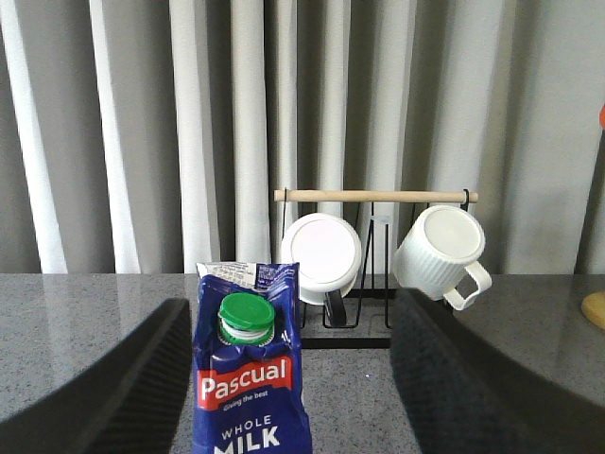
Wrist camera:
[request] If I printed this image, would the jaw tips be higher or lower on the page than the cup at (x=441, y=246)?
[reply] In the image, the jaw tips appear lower than the cup at (x=441, y=246).
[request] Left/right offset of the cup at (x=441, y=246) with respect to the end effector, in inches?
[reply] Close to 6.0 inches to the right.
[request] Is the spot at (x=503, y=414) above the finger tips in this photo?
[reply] No.
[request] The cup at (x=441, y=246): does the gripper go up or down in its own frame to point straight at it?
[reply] It's down.
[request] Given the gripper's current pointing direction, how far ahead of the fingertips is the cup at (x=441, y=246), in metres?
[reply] Looks like 0.349 metres.
